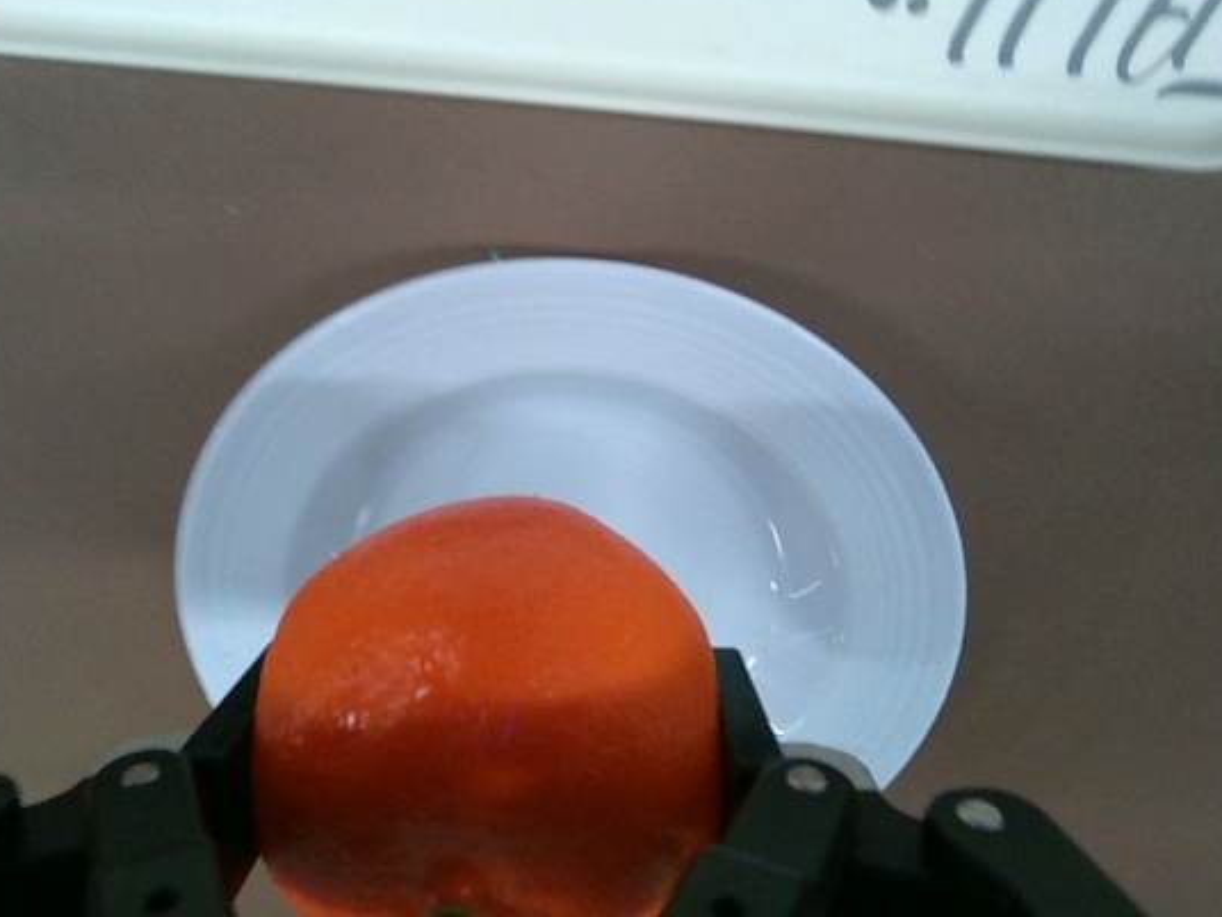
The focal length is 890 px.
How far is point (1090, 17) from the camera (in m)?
0.21
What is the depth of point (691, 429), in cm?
24.6
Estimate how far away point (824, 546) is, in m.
0.25
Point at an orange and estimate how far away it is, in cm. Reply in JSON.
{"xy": [484, 701], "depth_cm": 11.6}
